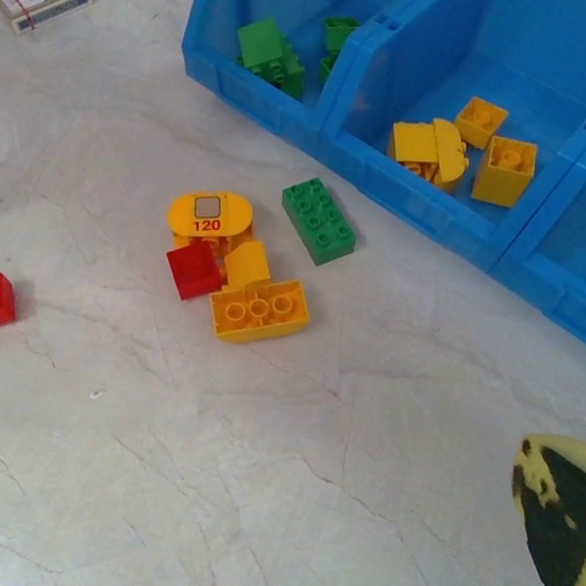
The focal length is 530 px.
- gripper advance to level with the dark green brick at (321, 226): 29.8 centimetres
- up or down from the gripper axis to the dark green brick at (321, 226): down
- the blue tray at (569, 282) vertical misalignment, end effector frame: down 7.7 centimetres
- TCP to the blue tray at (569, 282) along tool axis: 21.3 centimetres
